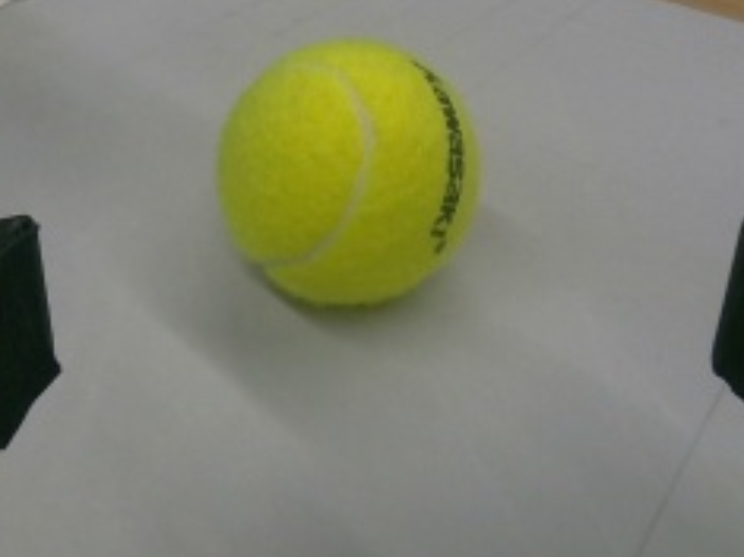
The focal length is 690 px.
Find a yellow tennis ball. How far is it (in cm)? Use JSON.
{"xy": [349, 172], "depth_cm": 14.5}
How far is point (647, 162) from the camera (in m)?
0.237
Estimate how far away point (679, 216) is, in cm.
21.6
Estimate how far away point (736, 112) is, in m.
0.260
